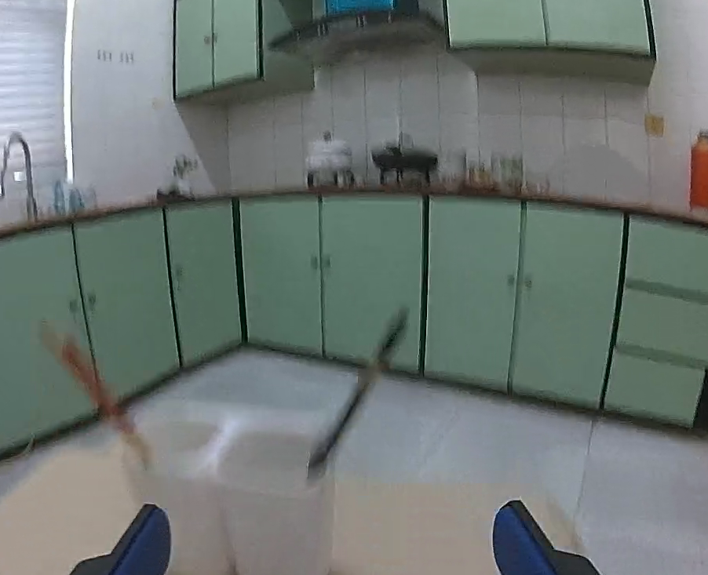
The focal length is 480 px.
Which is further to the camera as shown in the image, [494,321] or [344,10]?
[344,10]

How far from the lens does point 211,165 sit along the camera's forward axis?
2.77 meters

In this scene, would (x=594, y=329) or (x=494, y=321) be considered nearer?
(x=594, y=329)

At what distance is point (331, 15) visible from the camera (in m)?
1.87

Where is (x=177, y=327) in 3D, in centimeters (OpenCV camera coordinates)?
(-74.8, 15.3, 194.6)

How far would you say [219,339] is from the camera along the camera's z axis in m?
2.21

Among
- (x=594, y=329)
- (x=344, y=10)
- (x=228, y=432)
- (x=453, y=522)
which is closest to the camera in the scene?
(x=228, y=432)

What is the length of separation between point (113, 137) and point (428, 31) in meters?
1.56

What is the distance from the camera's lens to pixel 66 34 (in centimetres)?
179.9

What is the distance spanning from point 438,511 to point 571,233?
4.467 feet

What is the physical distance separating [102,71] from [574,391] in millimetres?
2561

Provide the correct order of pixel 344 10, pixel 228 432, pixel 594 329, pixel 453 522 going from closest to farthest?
pixel 228 432 < pixel 453 522 < pixel 594 329 < pixel 344 10

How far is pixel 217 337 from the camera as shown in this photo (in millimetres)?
2192

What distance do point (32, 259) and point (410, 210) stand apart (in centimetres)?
135.1

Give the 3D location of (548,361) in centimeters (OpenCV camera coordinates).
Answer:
(70.9, 24.6, 164.3)

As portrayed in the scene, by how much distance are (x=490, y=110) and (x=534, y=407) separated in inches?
52.66

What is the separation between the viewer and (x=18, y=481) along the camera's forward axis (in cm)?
116.6

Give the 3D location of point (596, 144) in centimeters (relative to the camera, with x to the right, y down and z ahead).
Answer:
(105.9, -67.3, 188.5)

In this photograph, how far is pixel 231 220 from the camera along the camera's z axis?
2233 mm

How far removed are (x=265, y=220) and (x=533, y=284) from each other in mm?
1194

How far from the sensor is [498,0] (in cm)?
154.7

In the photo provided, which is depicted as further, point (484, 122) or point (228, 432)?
point (484, 122)

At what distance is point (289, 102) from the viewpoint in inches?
103.28
